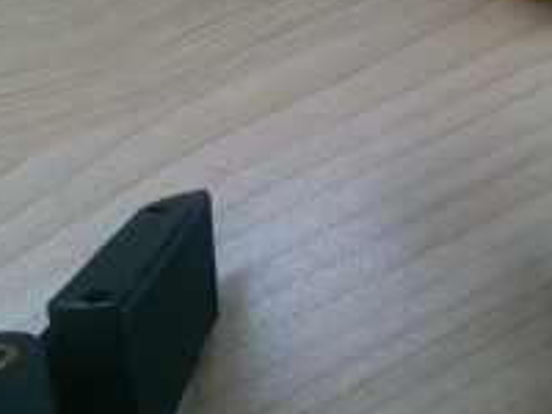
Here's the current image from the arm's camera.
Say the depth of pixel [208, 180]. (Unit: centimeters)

12.2 cm.

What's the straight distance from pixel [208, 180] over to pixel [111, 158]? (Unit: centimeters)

2.1 cm.

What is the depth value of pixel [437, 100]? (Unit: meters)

0.126 m.

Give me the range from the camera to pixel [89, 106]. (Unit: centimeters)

13.4 cm.

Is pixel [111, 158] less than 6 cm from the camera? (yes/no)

No.

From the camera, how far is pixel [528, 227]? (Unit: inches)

4.3 in.

